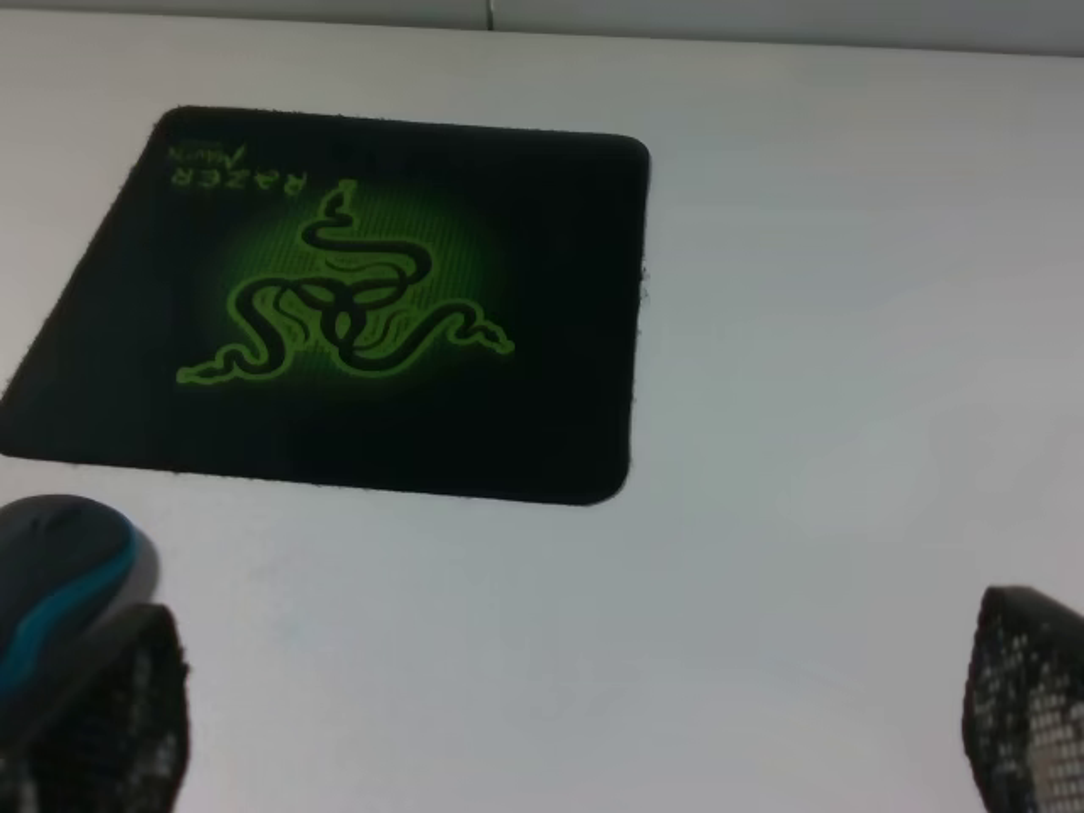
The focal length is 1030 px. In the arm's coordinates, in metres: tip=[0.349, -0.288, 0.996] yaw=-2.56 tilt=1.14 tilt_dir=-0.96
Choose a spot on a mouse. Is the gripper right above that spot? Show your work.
Mouse: at (60, 568)
Where the gripper would land: below the picture
Offset right in the picture ≈ -0.181 m
Offset up in the picture ≈ 0.156 m
Picture right, in the arm's axes = (cos(yaw), sin(yaw)) = (cos(-2.56), sin(-2.56)) = (-0.836, -0.549)
Picture up, in the arm's axes = (-sin(yaw), cos(yaw)) = (0.549, -0.836)
Move = offset right × picture right + offset up × picture up = -0.181 × (-0.836, -0.549) + 0.156 × (0.549, -0.836) = (0.237, -0.031) m
New position = tip + move = (0.349, -0.288) + (0.237, -0.031) = (0.586, -0.319) m
Distance to move = √(0.237² + (-0.031)²) = 0.239 m
Lined up (within 0.02 m)? 0.239 ≥ 0.02, so no
